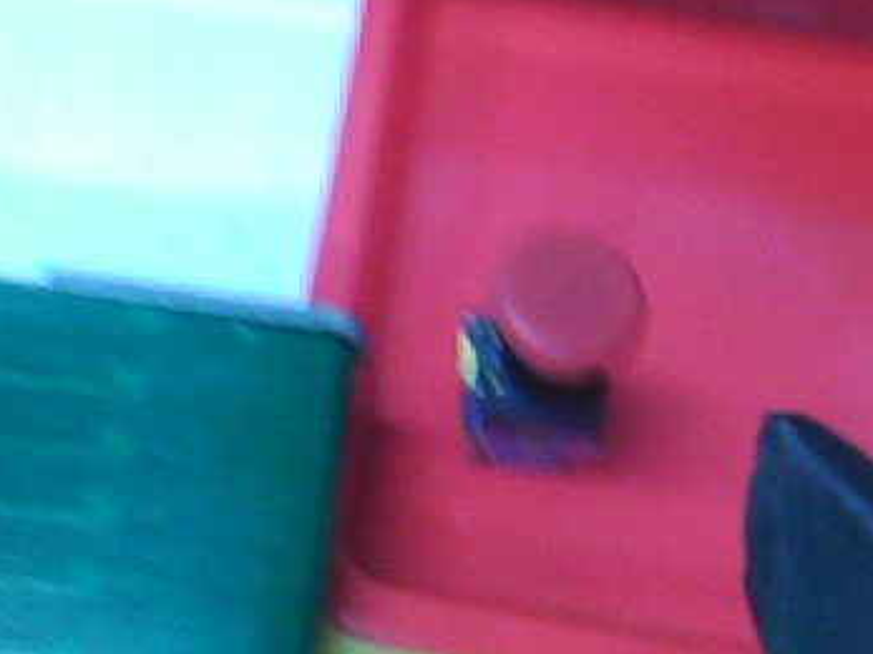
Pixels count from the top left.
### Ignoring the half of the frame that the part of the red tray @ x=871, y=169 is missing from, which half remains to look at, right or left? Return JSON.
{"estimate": "right"}

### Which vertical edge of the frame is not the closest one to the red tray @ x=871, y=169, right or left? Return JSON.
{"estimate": "left"}

